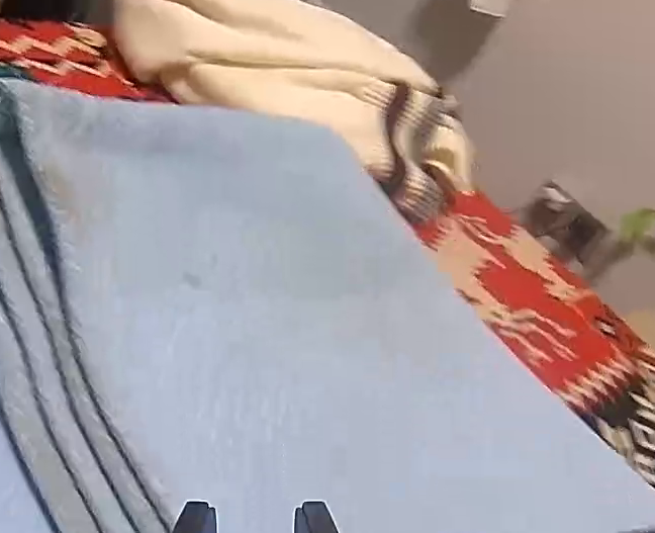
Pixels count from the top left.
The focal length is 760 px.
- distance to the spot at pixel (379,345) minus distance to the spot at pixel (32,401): 85 mm
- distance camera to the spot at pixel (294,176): 329 mm
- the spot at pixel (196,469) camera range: 193 mm
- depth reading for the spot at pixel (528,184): 1500 mm
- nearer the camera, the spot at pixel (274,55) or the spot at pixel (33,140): the spot at pixel (33,140)
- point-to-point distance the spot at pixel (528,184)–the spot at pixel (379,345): 1293 mm
